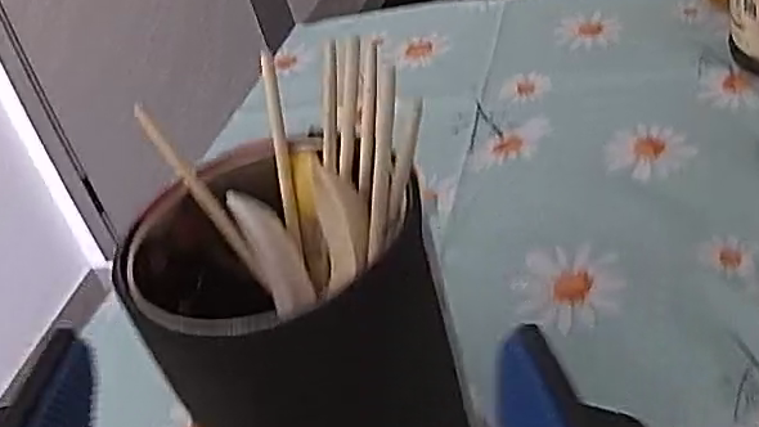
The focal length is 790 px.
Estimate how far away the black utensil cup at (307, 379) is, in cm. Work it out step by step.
Physical size ≈ 9.1 cm
Edges: (192, 415), (451, 336)
Size in the image = √((451 − 192)² + (415 − 336)²) = 271 px
Distance from the camera = focal length × physical size / size in the image = 790 × 9.1 / 271 = 26.5 cm
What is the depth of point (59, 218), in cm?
193.9
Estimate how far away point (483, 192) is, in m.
0.498
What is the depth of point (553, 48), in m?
0.626
